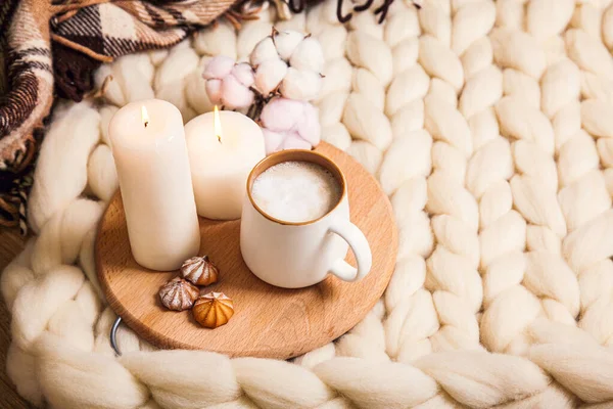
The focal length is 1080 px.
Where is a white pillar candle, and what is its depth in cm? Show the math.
Position in the image: (155, 183)
Edges: (141, 101), (170, 269)
Apparent span = sqrt((170 - 141)^2 + (269 - 101)^2) = 170 px
Physical span ≈ 14.1 cm
Depth = focal length * physical span / apparent span = 1080 * 14.1 / 170 = 89.6 cm
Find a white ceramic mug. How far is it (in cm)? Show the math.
Position in the image: (301, 238)
Edges: (245, 197), (363, 277)
Apparent span = sqrt((363 - 245)^2 + (277 - 197)^2) = 143 px
Physical span ≈ 12.1 cm
Depth = focal length * physical span / apparent span = 1080 * 12.1 / 143 = 91.4 cm
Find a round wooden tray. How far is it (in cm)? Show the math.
Position in the image: (251, 294)
Edges: (108, 301), (394, 264)
Apparent span = sqrt((394 - 108)^2 + (301 - 264)^2) = 288 px
Physical span ≈ 25.4 cm
Depth = focal length * physical span / apparent span = 1080 * 25.4 / 288 = 95.2 cm
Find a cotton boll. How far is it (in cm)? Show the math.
Position in the image: (289, 125)
Edges: (262, 122), (320, 129)
Apparent span = sqrt((320 - 262)^2 + (129 - 122)^2) = 58 px
Physical span ≈ 5.7 cm
Depth = focal length * physical span / apparent span = 1080 * 5.7 / 58 = 106.1 cm
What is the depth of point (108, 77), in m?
1.099
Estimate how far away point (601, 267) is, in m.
0.984
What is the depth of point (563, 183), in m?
1.055
